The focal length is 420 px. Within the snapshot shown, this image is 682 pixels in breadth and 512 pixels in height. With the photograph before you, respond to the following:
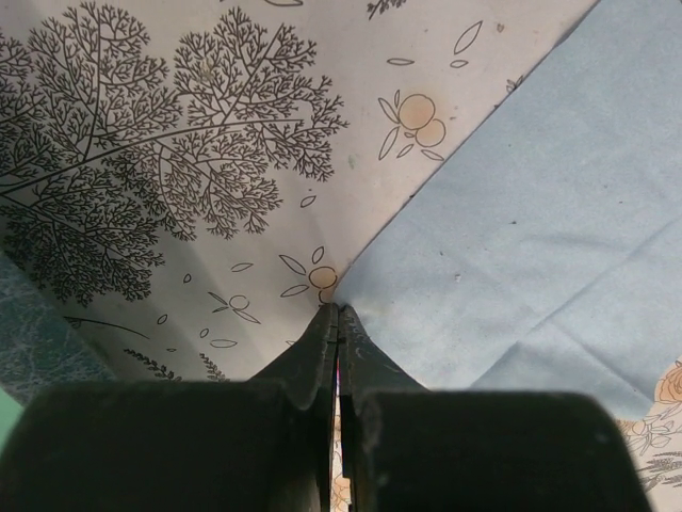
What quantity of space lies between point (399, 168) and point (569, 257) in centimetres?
7.0

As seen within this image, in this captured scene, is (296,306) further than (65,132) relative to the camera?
Yes

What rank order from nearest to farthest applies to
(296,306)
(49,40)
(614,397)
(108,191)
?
1. (49,40)
2. (108,191)
3. (296,306)
4. (614,397)

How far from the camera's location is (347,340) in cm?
10.6

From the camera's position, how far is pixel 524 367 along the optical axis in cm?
16.7

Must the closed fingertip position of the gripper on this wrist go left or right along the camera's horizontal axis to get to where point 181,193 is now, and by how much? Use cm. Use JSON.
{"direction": "left", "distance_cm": 4.7}

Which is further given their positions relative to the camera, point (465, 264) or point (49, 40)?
point (465, 264)

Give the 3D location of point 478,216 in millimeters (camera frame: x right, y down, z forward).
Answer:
(44, -14, 133)

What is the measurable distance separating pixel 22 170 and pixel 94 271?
0.037m

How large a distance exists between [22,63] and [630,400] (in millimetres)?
245

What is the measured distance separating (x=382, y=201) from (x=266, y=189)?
3.6cm

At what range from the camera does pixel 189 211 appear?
0.129 meters

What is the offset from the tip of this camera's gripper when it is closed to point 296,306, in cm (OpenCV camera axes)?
(-1.5, -0.3, 0.0)

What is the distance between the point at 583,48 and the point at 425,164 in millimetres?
50

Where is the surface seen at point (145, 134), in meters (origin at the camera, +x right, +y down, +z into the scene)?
(-0.056, -0.035, 0.117)

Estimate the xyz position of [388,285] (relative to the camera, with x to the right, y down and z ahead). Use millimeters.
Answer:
(16, 9, 146)

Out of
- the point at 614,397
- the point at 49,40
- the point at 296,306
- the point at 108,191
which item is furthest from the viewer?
the point at 614,397

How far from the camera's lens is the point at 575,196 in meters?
0.131

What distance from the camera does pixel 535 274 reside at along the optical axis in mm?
145

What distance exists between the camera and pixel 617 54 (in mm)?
110

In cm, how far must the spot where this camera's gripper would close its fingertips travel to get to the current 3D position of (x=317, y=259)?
2.3

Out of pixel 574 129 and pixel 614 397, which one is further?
pixel 614 397

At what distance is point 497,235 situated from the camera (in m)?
0.137

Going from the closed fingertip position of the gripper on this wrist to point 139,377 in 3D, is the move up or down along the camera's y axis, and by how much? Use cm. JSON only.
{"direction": "down", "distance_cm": 2.8}

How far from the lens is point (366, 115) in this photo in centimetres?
11.6

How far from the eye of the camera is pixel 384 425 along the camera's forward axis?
3.2 cm
